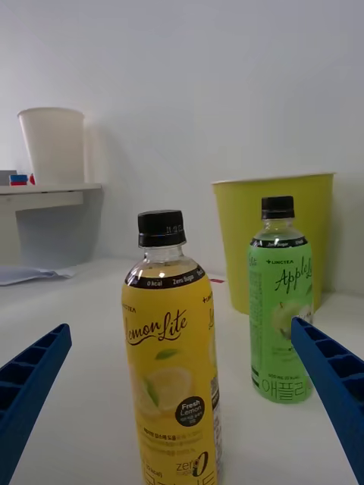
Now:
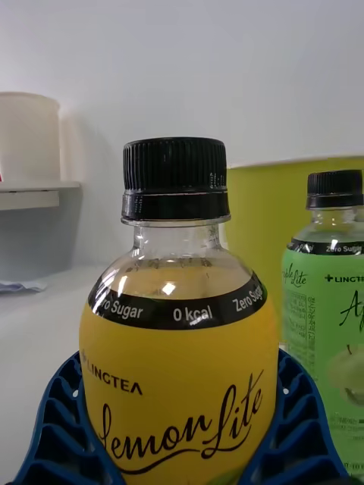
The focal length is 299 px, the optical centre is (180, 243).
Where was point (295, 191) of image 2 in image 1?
hidden
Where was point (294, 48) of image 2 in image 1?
[282, 80]
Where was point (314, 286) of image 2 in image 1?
[261, 267]
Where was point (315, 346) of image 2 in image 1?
[262, 304]
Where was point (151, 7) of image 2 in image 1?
[165, 37]
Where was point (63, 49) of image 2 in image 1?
[88, 67]
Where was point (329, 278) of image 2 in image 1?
[268, 261]
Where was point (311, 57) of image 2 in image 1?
[295, 88]
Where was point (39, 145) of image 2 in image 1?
[67, 152]
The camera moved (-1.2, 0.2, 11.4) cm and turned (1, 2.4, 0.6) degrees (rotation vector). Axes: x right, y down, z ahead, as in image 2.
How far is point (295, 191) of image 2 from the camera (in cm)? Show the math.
Match in image 1: hidden, so can't triangulate
Depth by eye ≈ 32.5 cm
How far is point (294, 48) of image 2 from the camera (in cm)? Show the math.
Match in image 1: (282, 80)
Lens distortion: small
With the camera's turn undone = (282, 80) rotated by (-1, -2.4, -0.6) degrees = (266, 88)
Shift in y = 88 - 48 = 40 px
Pixels from centre = 88 - 243 = -155 px
Depth = (focal length × move down - pixels from centre × move ahead) / shift = (299 × 0.2 - (-155) × 11.4) / 40 = (59.8 - (-1767)) / 40 = 1826.8 / 40 = 45.7 cm
